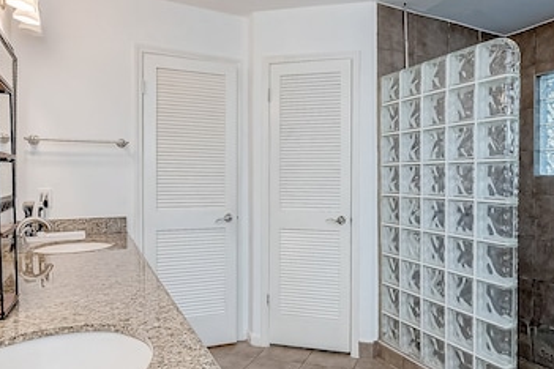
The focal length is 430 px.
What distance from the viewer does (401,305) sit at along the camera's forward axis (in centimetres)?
254

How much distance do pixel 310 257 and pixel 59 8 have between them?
82.3 inches

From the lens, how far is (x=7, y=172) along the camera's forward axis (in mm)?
2092

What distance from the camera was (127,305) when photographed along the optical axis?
1.12 meters

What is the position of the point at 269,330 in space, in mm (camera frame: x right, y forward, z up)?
(-39, 2952, -986)

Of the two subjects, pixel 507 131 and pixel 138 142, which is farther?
pixel 138 142

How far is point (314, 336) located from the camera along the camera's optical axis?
2838 millimetres

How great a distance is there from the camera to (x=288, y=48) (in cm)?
287

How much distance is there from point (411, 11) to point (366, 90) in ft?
2.07

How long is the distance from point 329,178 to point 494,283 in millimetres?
1231

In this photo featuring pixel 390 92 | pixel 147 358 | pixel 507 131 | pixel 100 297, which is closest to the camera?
pixel 147 358

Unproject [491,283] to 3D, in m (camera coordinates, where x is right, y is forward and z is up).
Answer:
(0.98, 1.88, -0.45)

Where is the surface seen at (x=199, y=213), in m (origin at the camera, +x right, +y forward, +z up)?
(-0.49, 2.95, -0.19)

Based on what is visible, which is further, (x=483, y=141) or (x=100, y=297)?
(x=483, y=141)

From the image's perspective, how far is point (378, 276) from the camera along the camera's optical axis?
2.74m

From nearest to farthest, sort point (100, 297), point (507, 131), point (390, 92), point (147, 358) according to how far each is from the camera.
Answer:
1. point (147, 358)
2. point (100, 297)
3. point (507, 131)
4. point (390, 92)

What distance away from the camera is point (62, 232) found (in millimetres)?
2570

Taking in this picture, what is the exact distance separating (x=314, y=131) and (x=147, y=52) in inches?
45.3

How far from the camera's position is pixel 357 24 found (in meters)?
2.73

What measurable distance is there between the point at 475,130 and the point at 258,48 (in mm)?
1577

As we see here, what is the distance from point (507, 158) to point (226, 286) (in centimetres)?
197

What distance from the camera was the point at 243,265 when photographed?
304cm

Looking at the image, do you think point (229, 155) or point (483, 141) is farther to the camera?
point (229, 155)
